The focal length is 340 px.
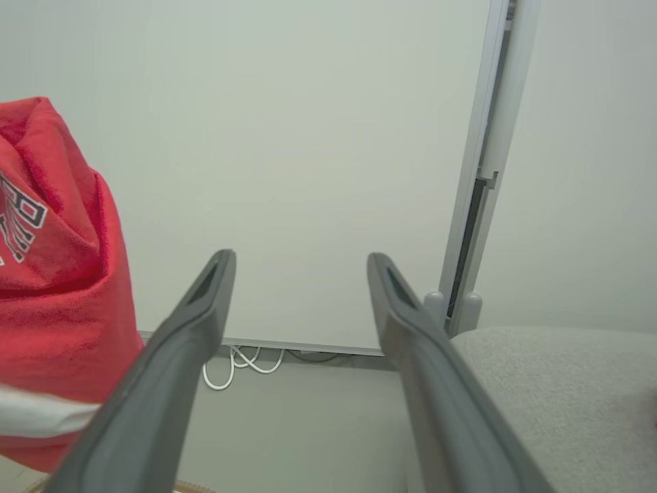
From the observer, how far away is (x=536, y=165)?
0.622 m

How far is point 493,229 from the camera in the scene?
0.670 m

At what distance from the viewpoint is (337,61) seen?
1.851 feet

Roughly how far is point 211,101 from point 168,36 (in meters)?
0.127

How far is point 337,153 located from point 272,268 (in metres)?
0.275

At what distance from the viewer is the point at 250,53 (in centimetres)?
56.1

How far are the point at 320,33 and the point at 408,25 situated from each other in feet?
0.469

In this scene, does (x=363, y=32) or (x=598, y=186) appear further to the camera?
(x=598, y=186)

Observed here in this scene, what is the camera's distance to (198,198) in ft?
2.169

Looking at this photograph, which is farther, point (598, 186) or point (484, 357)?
point (598, 186)

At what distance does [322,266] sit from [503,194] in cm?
37.4

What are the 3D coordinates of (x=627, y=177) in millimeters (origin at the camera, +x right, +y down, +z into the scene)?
(543, -125, 623)

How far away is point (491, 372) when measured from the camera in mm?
370

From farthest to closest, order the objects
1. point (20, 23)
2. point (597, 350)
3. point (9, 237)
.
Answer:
point (20, 23)
point (597, 350)
point (9, 237)

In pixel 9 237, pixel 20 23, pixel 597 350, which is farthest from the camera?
pixel 20 23

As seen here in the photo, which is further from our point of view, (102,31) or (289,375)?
(289,375)

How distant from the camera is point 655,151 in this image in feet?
1.980

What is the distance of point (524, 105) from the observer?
0.584m

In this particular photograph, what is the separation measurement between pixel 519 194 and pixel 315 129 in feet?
1.303

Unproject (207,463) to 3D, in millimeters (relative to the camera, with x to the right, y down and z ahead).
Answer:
(-220, 396, 586)

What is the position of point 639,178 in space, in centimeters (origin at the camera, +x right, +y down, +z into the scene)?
(56.6, -12.4, 62.2)

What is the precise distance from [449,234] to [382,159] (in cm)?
20.3

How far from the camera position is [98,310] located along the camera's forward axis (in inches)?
5.65
